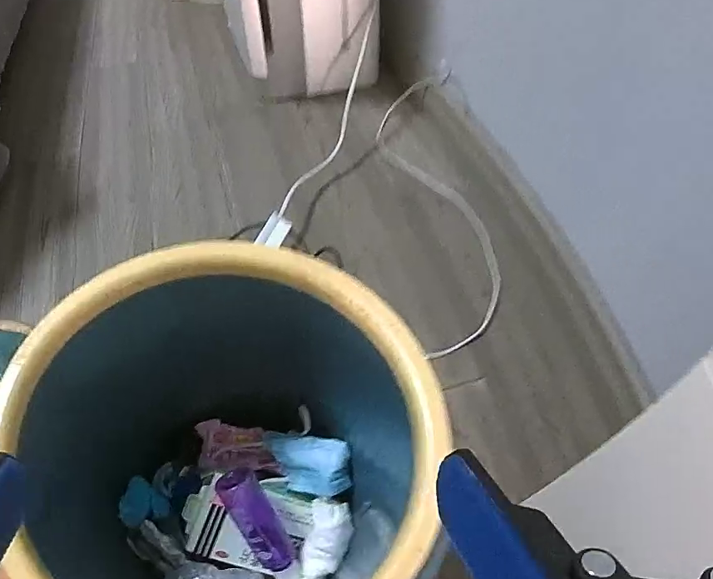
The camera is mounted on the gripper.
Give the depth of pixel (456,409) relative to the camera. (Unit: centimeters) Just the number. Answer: 54.9
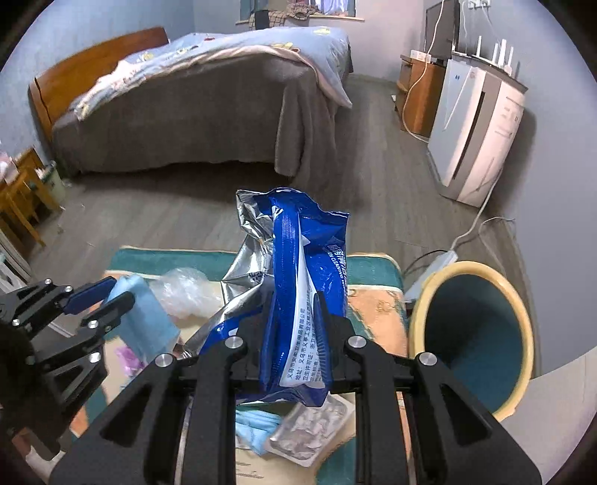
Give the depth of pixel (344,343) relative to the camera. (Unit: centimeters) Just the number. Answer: 7.8
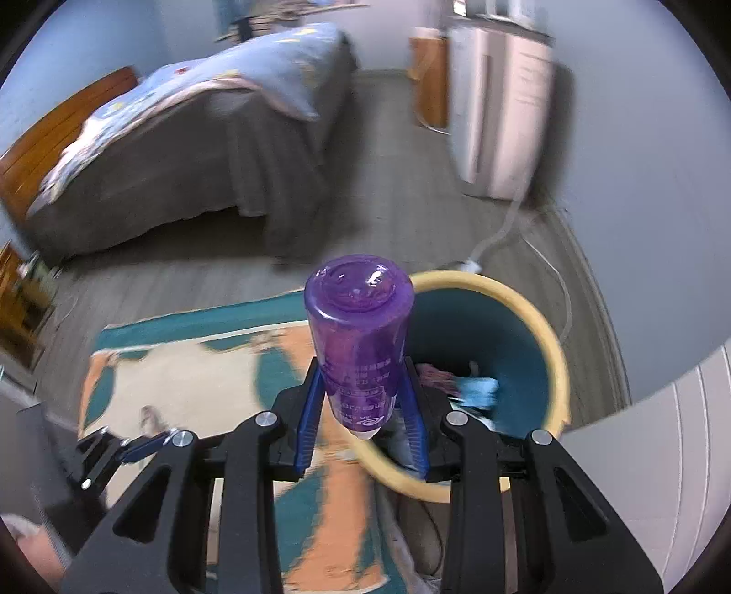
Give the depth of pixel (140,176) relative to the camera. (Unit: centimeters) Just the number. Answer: 60.5
